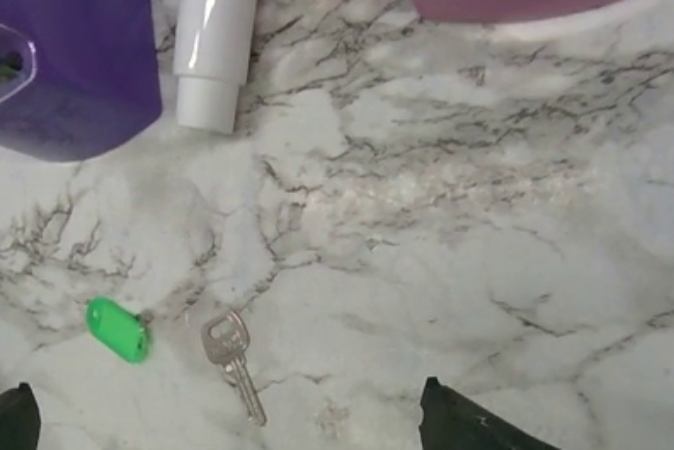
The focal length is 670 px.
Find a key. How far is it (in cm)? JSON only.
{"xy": [225, 338], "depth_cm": 30.6}
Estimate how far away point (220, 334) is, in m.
0.308
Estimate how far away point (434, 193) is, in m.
0.245
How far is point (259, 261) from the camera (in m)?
0.292
